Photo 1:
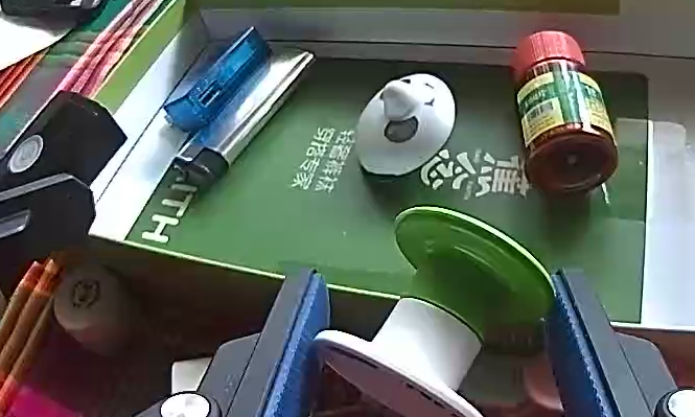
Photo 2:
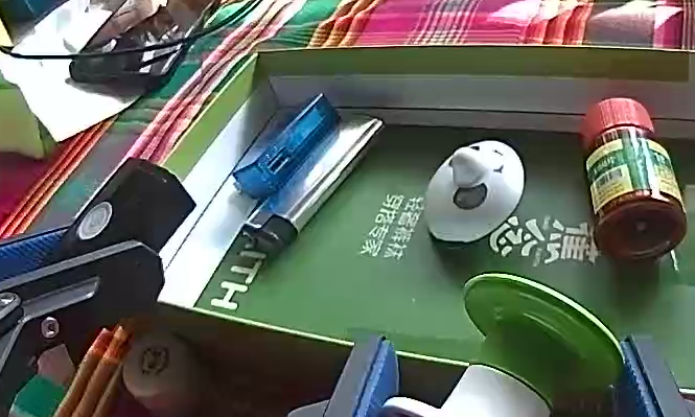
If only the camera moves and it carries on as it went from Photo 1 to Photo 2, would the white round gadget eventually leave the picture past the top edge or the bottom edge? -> The bottom edge.
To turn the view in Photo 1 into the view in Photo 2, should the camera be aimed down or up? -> Up.
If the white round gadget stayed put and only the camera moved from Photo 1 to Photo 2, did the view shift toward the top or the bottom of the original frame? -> The top.
